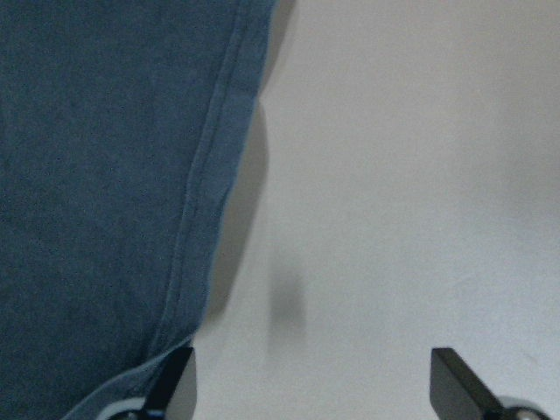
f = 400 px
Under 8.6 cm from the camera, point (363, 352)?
No.

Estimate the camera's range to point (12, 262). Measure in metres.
Point (12, 262) sits about 0.191 m away.

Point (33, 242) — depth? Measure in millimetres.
Depth: 195 mm.

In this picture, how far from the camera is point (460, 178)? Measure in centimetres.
Looks like 22.2 cm.

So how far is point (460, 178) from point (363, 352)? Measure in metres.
The distance is about 0.107 m.

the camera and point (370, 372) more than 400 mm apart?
No.

